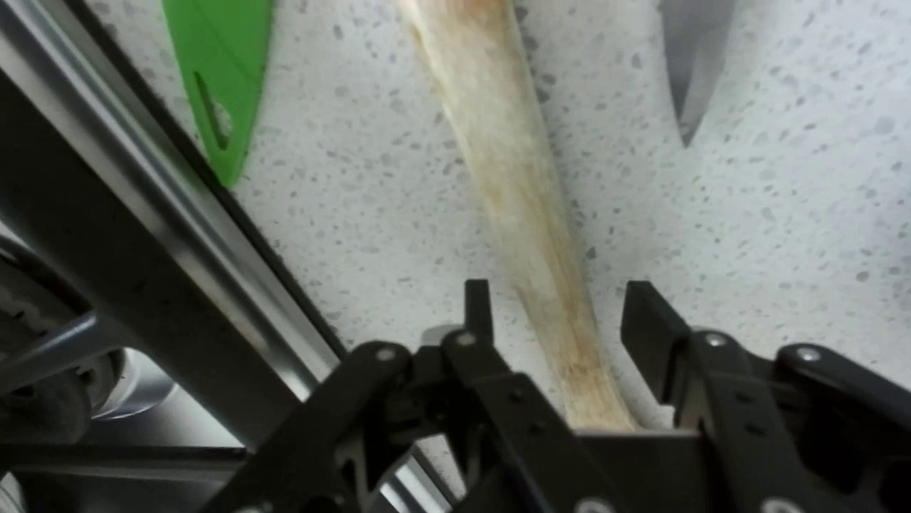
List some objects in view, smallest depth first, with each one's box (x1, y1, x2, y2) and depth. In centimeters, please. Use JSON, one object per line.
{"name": "wooden stick", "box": [400, 0, 636, 431], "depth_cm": 11.8}
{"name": "metal knife blade", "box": [660, 0, 736, 146], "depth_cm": 12.4}
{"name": "green plastic utensil", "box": [163, 0, 273, 187], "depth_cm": 12.9}

